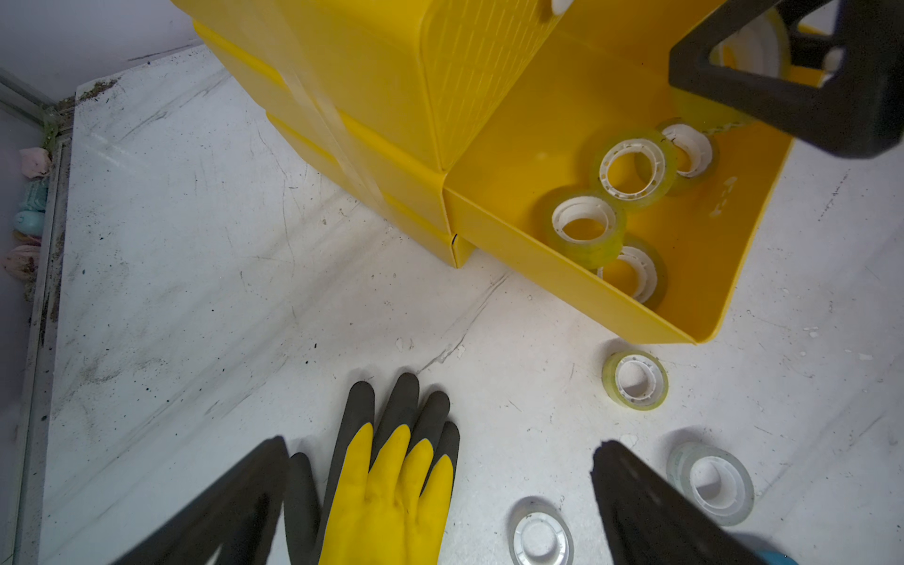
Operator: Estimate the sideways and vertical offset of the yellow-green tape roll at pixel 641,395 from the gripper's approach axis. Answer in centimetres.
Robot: You'd move 15.6 cm right and 10.3 cm down.
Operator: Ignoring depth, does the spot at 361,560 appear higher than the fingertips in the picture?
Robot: Nope.
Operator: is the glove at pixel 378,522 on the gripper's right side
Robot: Nope
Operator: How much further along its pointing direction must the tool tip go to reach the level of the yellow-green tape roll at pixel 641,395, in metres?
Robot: Something like 0.123 m.
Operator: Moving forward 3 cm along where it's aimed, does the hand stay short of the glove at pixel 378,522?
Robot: Yep
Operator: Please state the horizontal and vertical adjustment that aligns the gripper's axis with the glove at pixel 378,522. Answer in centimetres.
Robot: It's 4.8 cm left and 16.6 cm down in the gripper's frame.
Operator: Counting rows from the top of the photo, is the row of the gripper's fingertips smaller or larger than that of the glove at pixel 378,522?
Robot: The row number is smaller for the gripper's fingertips.
